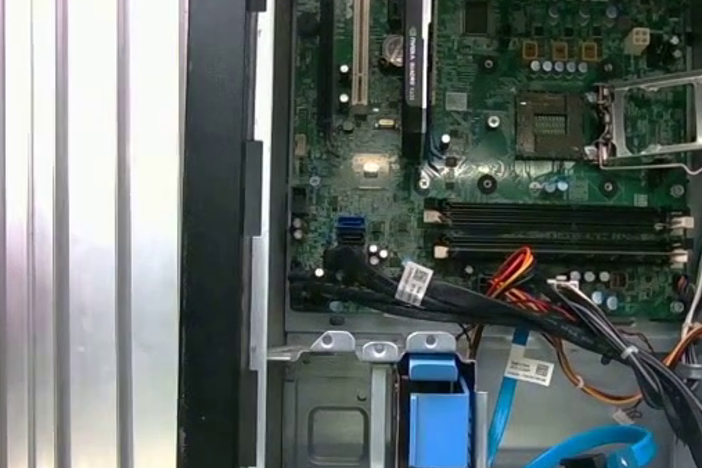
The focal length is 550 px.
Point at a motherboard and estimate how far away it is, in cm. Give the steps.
Position in the image: (461, 137)
Edges: (292, 137), (687, 149)
Apparent size = √((687 - 292)² + (149 - 137)²) = 395 px
Actual size ≈ 23.0 cm
Depth = focal length × actual size / apparent size = 550 × 23.0 / 395 = 32.0 cm
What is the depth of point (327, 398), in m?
0.34
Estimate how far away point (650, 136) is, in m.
0.34
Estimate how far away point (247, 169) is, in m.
0.18
